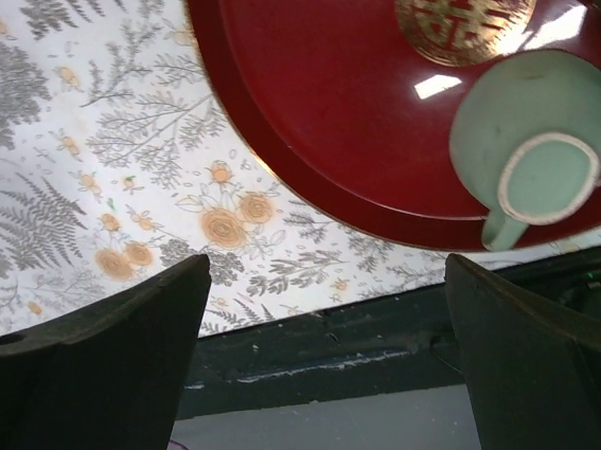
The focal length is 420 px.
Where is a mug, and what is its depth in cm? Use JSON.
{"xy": [533, 136], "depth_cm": 18.9}
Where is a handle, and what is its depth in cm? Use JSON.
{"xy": [502, 231], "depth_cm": 23.3}
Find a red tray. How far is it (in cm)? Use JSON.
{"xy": [323, 43], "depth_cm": 24.7}
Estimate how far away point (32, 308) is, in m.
0.50
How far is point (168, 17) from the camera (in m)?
0.26
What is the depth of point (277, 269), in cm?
36.4
